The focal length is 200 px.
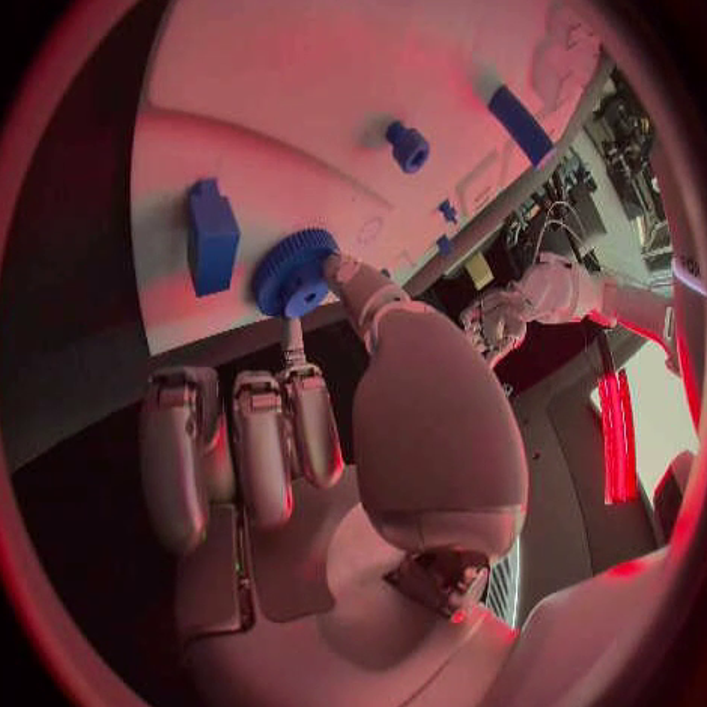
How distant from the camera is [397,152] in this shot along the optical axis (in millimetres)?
61

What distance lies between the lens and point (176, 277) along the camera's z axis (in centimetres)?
6.7

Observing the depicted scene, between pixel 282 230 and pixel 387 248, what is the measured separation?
0.429ft

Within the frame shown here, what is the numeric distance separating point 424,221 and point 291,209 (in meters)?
0.162

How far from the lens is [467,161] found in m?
0.128

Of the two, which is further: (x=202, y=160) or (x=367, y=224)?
(x=367, y=224)

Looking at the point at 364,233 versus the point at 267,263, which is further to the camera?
the point at 364,233

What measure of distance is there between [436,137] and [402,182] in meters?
0.033

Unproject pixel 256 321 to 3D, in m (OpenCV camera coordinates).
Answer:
(-0.079, -0.021, 0.154)

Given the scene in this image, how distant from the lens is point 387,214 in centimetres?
14.0

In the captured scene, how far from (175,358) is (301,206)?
12.3cm

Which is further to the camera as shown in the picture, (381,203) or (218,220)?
(381,203)

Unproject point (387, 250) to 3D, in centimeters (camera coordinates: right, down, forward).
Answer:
(3.6, -8.6, 20.0)

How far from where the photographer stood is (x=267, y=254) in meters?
0.099

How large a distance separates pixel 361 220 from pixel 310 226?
4.2 centimetres

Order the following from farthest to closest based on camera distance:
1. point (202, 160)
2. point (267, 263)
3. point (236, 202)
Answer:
point (267, 263) > point (236, 202) > point (202, 160)

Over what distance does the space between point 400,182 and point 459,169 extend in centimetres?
7.6

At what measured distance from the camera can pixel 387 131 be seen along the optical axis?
2.58 inches

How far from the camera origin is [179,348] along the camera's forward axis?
0.354ft

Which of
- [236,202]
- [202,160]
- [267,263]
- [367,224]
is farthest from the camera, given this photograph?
[367,224]

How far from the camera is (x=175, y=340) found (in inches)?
3.83

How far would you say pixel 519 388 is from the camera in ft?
7.699

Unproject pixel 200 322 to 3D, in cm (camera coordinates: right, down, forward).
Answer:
(-9.5, -1.5, 10.5)
